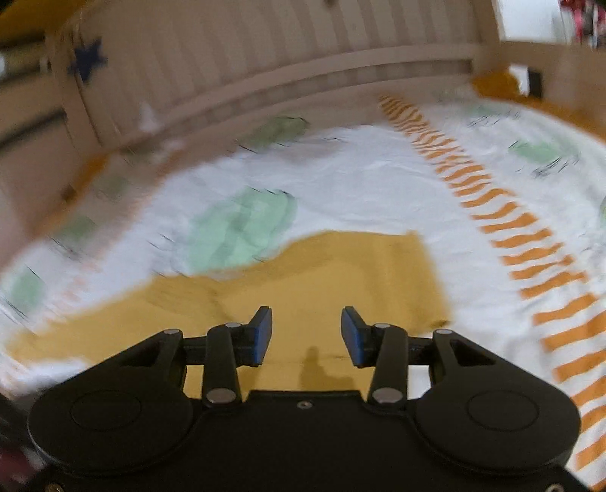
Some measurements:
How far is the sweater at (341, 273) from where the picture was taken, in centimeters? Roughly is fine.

about 30 cm

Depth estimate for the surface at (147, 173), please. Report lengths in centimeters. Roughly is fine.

about 93 cm

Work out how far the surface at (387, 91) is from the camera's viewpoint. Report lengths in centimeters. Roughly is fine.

about 89 cm

